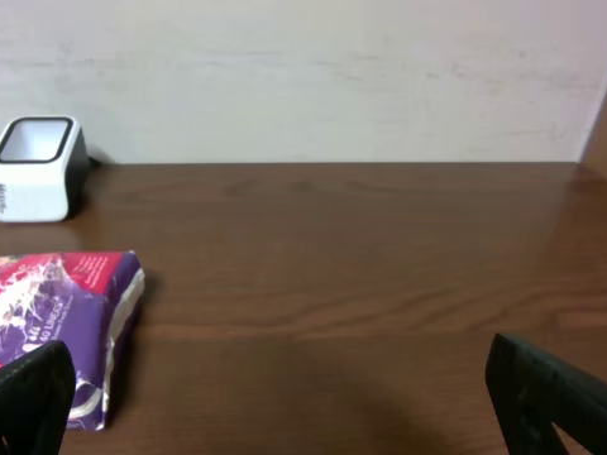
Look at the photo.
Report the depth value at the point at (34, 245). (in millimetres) About 398 millimetres.
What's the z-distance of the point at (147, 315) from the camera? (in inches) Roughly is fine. About 13 inches.
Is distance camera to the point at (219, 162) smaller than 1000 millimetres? Yes.
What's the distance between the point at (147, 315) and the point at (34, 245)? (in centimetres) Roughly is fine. About 17 centimetres.
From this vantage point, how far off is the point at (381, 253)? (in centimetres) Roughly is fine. About 43 centimetres.
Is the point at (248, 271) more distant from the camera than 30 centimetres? Yes.
